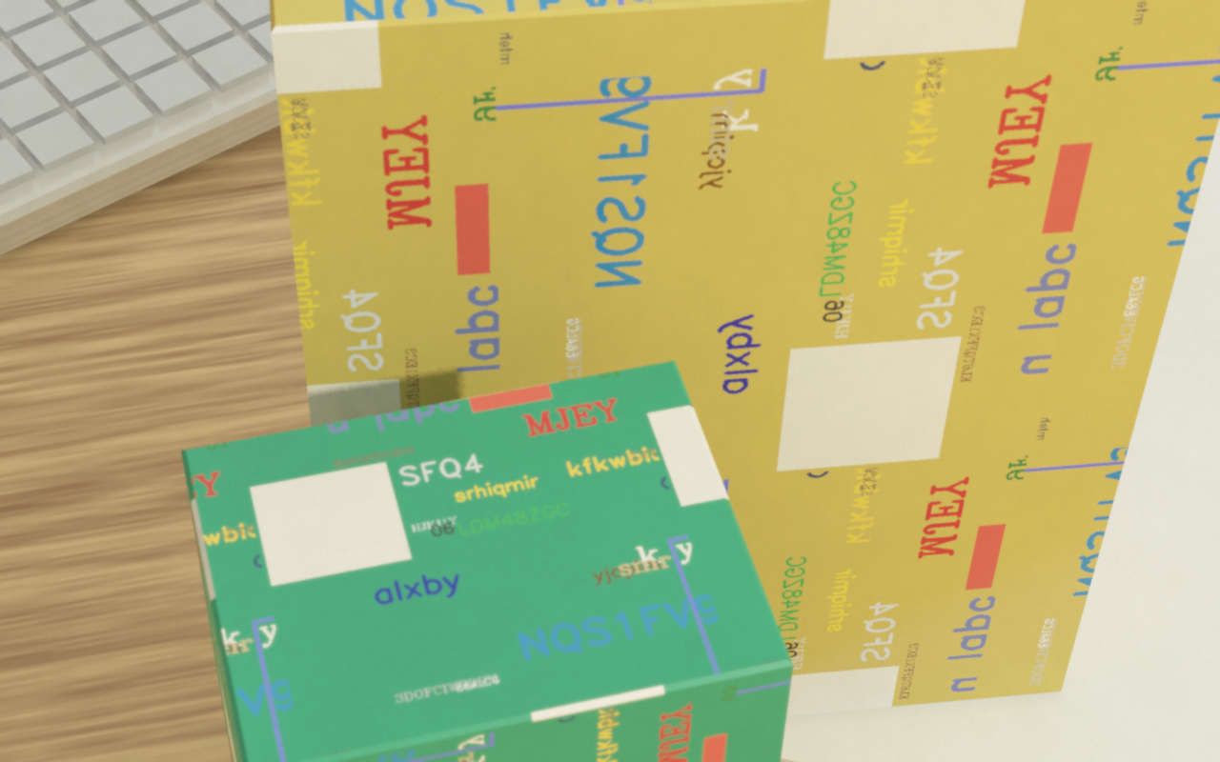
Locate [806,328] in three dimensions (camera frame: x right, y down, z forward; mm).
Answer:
(38, -10, 476)

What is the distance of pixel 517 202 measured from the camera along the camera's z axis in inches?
17.37

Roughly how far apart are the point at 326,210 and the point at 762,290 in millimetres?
86

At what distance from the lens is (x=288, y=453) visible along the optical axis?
0.405m

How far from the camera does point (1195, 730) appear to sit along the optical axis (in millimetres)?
576

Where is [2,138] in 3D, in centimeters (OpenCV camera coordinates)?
(-17.1, -6.8, 68.6)

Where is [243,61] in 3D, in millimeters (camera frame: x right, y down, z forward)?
(-106, -92, 706)

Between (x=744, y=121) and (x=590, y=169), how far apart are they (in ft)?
0.095

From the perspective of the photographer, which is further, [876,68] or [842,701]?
[842,701]

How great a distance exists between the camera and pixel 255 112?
701 millimetres

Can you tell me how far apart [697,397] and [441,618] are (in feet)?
0.387

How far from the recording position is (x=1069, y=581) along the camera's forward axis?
549mm

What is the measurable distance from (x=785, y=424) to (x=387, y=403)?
82 millimetres

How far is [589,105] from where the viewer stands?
42.6 cm

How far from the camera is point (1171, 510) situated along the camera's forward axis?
24.45 inches

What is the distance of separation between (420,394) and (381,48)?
0.088m

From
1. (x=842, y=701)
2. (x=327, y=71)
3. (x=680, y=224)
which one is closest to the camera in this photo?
(x=327, y=71)

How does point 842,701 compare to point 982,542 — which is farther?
point 842,701

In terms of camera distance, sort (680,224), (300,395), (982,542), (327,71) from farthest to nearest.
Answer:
(300,395) → (982,542) → (680,224) → (327,71)

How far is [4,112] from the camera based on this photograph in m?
0.689

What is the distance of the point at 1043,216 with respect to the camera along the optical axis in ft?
1.511

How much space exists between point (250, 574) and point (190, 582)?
21.8 cm

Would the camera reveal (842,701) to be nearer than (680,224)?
No
